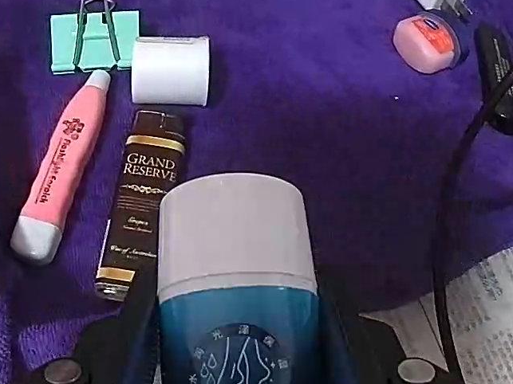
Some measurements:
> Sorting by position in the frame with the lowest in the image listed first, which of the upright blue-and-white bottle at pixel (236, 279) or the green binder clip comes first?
the upright blue-and-white bottle
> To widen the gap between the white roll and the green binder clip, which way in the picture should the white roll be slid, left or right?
right
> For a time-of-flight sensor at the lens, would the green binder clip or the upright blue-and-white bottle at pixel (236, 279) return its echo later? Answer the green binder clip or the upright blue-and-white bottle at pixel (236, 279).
the green binder clip
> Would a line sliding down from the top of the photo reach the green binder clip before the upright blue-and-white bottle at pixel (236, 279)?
yes
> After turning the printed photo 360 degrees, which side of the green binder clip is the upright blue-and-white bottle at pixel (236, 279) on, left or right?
right
